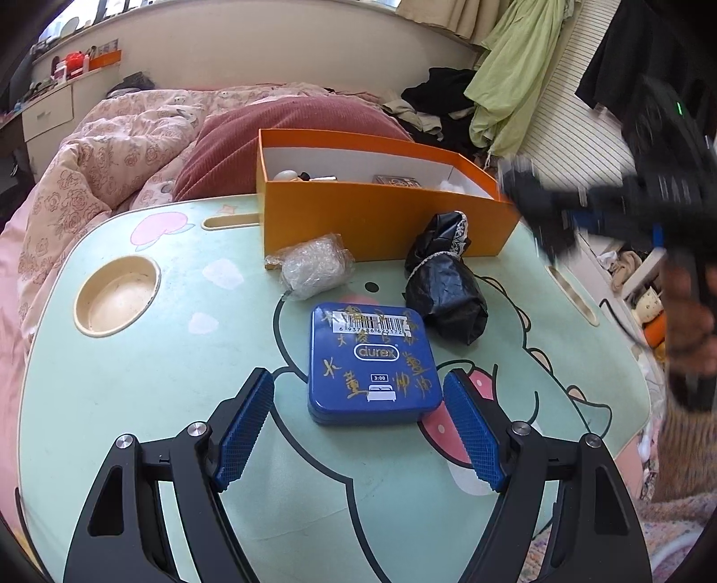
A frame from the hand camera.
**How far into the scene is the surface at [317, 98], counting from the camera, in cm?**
28.0

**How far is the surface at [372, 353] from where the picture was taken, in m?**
0.131

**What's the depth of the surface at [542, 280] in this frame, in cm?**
27.5

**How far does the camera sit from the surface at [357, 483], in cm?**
10.5

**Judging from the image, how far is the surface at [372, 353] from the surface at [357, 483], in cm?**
6.3

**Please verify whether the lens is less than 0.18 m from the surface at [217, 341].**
yep

